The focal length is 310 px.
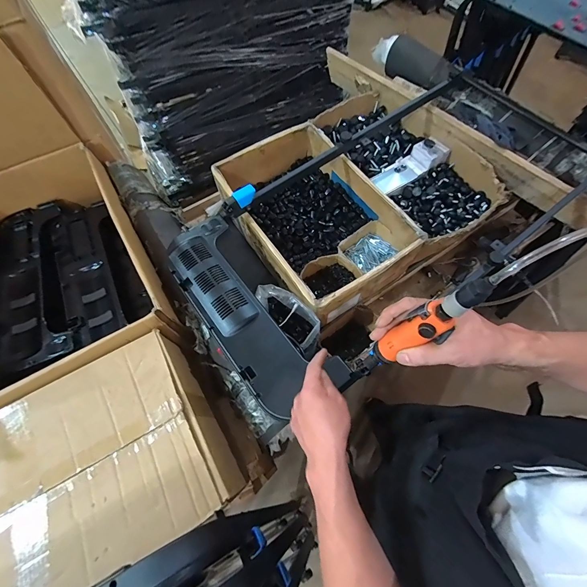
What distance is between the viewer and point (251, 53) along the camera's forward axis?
131.4 centimetres

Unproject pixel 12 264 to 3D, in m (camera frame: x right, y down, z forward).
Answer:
(-0.725, -0.075, 0.795)

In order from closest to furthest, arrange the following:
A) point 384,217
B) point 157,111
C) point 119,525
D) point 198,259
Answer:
point 119,525, point 198,259, point 384,217, point 157,111

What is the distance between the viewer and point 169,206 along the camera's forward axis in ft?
2.791

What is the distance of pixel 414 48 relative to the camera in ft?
3.532

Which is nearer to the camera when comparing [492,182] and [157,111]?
[492,182]

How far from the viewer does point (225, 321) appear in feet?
2.004

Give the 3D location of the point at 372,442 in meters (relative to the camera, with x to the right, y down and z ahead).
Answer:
(0.327, 0.619, 1.280)

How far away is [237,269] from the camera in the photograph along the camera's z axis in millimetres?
1039

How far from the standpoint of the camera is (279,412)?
541 millimetres

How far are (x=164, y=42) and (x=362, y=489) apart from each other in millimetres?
1914

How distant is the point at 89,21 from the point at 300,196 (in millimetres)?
948

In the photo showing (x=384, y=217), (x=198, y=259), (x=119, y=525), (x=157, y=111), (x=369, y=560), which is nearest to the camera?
(x=369, y=560)

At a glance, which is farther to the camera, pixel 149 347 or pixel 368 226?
pixel 368 226

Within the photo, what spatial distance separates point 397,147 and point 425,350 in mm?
861

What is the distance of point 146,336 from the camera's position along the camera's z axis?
0.597m

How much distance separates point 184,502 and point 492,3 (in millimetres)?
1376

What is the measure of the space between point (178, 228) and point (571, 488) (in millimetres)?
811

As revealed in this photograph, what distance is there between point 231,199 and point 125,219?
0.884 ft

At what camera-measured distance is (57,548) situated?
18.81 inches

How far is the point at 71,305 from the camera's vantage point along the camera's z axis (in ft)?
2.413

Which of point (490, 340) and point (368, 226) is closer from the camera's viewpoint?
point (490, 340)

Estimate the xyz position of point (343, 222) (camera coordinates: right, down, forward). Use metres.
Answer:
(0.149, -0.214, 0.926)
